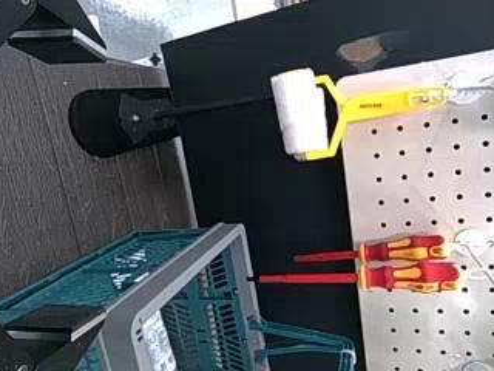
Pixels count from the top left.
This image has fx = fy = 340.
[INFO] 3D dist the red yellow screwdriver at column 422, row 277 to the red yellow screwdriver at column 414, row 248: 0.052 metres
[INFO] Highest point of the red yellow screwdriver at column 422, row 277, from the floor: 0.370 metres
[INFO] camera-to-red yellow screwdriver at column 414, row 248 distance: 0.376 metres
